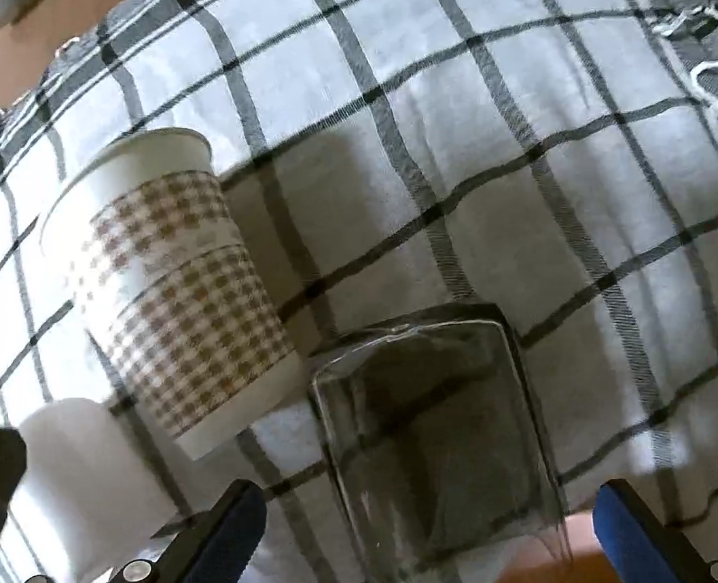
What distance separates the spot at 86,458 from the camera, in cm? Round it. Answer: About 12 cm.
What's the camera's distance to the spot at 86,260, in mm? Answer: That's 104 mm.
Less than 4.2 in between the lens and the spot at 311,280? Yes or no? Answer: no
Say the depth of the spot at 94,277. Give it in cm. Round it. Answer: About 11 cm from the camera.
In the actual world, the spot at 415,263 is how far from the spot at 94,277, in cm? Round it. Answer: Approximately 11 cm.
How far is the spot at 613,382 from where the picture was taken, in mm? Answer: The camera is 140 mm from the spot at 613,382.
